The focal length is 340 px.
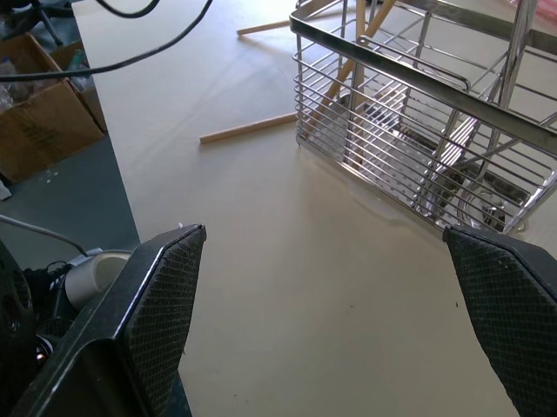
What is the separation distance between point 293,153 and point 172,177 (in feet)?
0.428

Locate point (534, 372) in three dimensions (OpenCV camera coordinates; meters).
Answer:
(0.050, 0.031, 0.064)

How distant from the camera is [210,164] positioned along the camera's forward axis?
1.201 ft

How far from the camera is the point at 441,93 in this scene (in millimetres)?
182

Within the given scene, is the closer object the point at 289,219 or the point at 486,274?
the point at 486,274

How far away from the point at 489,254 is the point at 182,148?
35.0 cm

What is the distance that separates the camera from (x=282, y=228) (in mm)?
314

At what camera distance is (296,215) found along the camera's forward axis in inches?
12.63

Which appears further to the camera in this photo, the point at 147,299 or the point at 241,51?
the point at 241,51

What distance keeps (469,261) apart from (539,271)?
0.022 m

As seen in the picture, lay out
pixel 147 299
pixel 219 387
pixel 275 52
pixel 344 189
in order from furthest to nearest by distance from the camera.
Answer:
pixel 275 52
pixel 344 189
pixel 219 387
pixel 147 299

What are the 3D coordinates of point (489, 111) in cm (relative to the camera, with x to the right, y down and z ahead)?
(10.9, -4.9, 17.0)

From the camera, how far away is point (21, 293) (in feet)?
0.742

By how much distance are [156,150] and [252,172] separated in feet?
0.387

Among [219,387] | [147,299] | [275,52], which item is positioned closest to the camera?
[147,299]

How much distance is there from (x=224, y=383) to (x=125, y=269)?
0.679ft

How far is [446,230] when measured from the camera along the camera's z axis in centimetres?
10.1

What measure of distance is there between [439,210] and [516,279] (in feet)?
0.769

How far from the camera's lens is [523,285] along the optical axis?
67mm

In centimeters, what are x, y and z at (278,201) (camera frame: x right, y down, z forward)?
(0.5, -0.8, 33.2)

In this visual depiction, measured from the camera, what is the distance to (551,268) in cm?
6.8

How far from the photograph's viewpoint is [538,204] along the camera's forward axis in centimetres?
22.1

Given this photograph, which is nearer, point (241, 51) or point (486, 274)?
point (486, 274)
